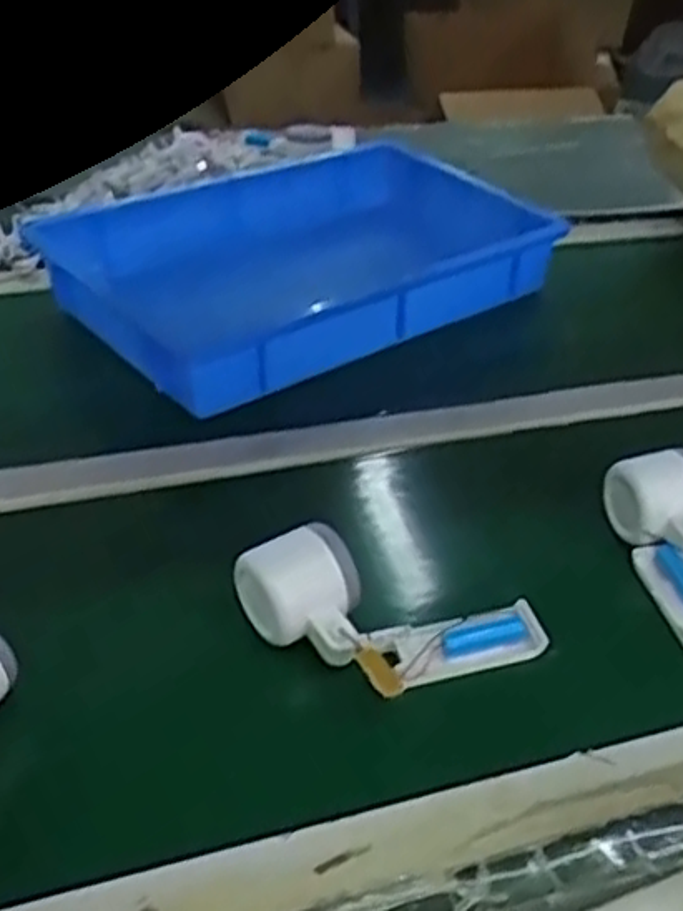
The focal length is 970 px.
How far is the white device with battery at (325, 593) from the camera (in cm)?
55.4
